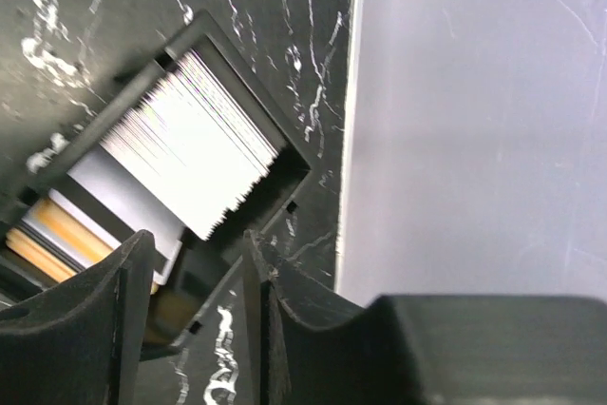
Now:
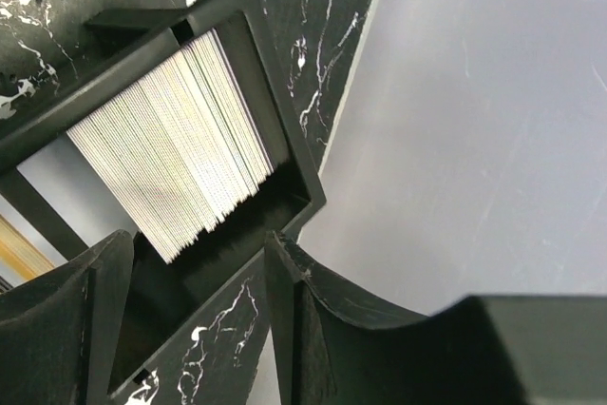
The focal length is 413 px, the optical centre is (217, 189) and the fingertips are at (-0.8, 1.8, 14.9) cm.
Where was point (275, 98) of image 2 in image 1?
[255, 96]
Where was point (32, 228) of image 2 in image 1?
[90, 220]
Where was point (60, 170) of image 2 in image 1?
[102, 174]
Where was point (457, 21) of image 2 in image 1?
out of view
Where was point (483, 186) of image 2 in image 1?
[492, 130]
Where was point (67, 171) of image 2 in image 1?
[108, 174]
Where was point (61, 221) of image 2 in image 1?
[110, 213]
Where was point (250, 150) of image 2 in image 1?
[252, 141]
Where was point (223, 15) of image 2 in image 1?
[191, 41]
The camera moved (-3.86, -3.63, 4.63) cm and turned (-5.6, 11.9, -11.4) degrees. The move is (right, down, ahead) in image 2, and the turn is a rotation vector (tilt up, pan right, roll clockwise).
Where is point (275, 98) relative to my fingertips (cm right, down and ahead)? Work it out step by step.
Same point in image 1: (255, 96)
Lens distortion: small
Corrected for the turn = (255, 96) rotated by (5.6, -11.9, 11.4) degrees = (192, 54)
Disparity in x = 192 - 275 = -83 px
Pixels from centre = 192 - 217 = -25 px
Depth = (focal length * move right - pixels from centre * move ahead) / disparity = (413 * (-3.86) - (-25) * 4.63) / (-83) = (-1594.18 - (-115.75)) / (-83) = -1478.43 / (-83) = 17.8 cm
Right of the camera = (x - centre x) * depth / focal length = (275 - 217) * 17.8 / 413 = 2.5 cm
Down from the camera = (y - centre y) * depth / focal length = (98 - 189) * 17.8 / 413 = -3.9 cm
Offset = (right, down, depth) - fingertips = (2.5, -3.9, 17.8) - (-0.8, 1.8, 14.9) = (3.3, -5.7, 2.9) cm
Is that point where the fingertips would close? no
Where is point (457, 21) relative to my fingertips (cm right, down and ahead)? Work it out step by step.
Same point in image 1: out of view, so can't triangulate
Depth ≈ 29.1 cm
Right of the camera ≈ 17.1 cm
Down from the camera ≈ -12.0 cm
Offset = (right, down, depth) - fingertips = (17.1, -12.0, 29.1) - (-0.8, 1.8, 14.9) = (17.9, -13.8, 14.2) cm
Is that point where the fingertips would close? no
